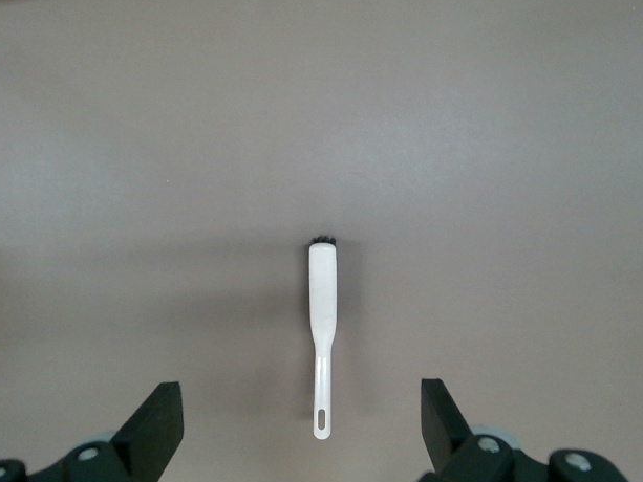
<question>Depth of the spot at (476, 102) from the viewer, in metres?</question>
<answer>0.580 metres</answer>
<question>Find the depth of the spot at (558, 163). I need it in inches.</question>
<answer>23.0 inches</answer>
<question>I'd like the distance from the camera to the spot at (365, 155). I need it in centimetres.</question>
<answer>60.0 centimetres</answer>
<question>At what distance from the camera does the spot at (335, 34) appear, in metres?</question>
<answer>0.579 metres</answer>
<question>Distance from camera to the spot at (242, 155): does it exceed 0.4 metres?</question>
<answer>Yes</answer>
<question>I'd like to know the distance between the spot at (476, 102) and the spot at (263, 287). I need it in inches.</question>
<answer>16.6 inches</answer>
